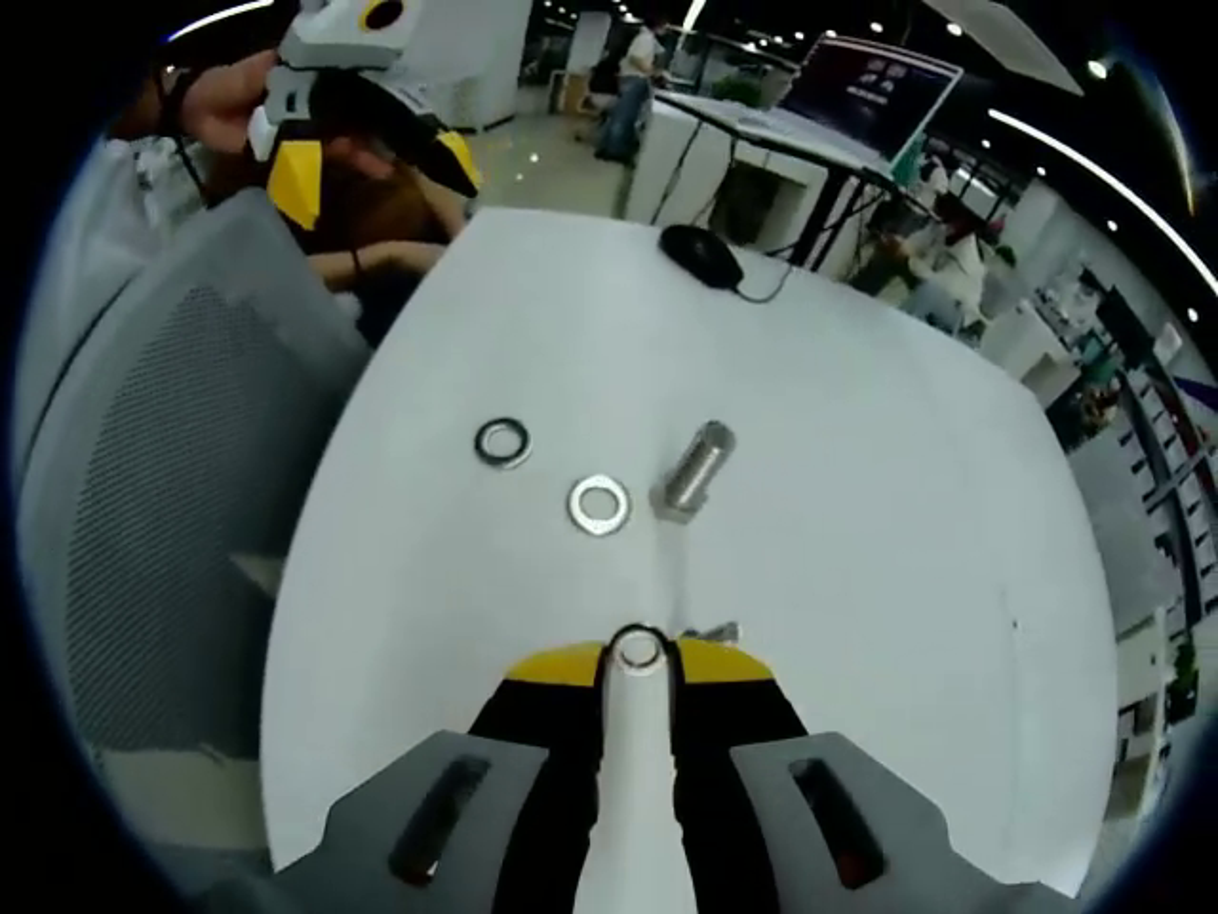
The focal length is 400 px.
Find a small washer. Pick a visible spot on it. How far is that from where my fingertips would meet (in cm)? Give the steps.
Where the fingertips would meet: at (637, 648), depth ≈ 12.5 cm
Small washer: at (598, 484), depth ≈ 23.5 cm
Forward = object depth - fingertip depth = 23.5 - 12.5 = 11.0 cm
Right of the fingertips ≈ -2.0 cm
Down from the fingertips ≈ -5.0 cm
Total distance = sqrt(forward^2 + right^2 + down^2) = sqrt(11.0^2 + (-2.0)^2 + (-5.0)^2) = 12.2 cm
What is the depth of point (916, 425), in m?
0.344
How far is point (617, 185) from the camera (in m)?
2.499
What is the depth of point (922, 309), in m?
1.500
